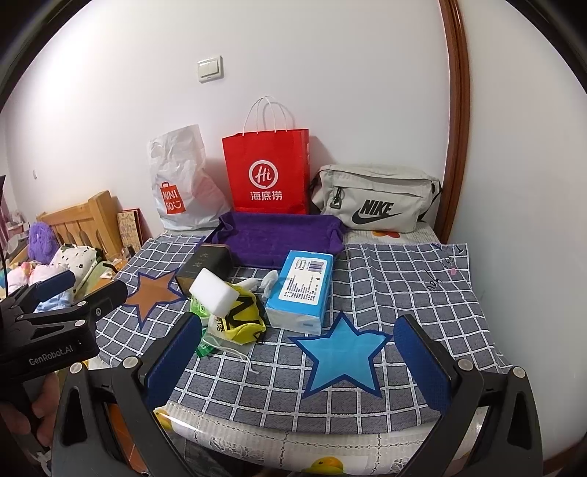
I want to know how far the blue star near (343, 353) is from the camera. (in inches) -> 12.6 in
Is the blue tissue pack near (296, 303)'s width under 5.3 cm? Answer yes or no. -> no
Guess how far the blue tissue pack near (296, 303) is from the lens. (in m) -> 0.347 m
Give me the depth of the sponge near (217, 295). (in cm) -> 31.6 cm
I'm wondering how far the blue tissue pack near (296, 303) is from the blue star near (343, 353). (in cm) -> 10.9 cm
